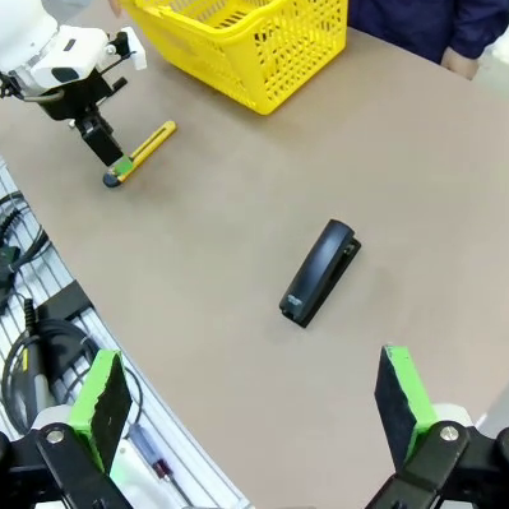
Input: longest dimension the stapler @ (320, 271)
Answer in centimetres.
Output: approx. 11.7 cm
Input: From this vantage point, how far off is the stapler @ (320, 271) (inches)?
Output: approx. 18.9 in
